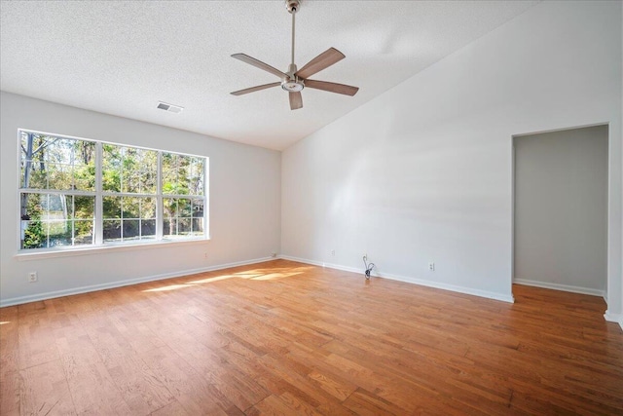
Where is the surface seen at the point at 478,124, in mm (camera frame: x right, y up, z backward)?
(2448, 1228, -3963)

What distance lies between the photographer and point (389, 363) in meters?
2.20

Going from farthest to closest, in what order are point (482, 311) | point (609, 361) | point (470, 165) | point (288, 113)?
point (288, 113) > point (470, 165) > point (482, 311) > point (609, 361)

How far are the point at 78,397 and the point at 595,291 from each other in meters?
6.11

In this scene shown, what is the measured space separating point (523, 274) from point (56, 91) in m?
7.43

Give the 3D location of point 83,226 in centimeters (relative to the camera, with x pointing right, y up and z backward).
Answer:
(-343, -28, -406)

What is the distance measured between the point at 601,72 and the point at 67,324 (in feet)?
21.7

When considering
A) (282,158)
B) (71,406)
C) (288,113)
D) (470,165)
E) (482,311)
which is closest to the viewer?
(71,406)

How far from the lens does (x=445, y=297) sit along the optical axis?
151 inches

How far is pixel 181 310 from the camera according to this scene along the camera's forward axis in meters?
3.34

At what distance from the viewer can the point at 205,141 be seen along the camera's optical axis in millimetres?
5387

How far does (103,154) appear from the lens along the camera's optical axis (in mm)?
4250

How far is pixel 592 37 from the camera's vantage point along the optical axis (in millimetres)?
3191

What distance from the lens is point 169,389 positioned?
1.89m

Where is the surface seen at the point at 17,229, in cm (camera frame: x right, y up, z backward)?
(-382, -28, -351)

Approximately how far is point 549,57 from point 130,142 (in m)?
6.12

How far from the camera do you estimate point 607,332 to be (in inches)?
109

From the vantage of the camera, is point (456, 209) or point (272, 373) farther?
point (456, 209)

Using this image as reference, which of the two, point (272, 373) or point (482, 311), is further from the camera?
point (482, 311)

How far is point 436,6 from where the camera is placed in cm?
314

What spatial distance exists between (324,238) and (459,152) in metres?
3.05

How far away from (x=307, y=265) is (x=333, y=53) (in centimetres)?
450

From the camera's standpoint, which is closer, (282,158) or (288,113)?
(288,113)
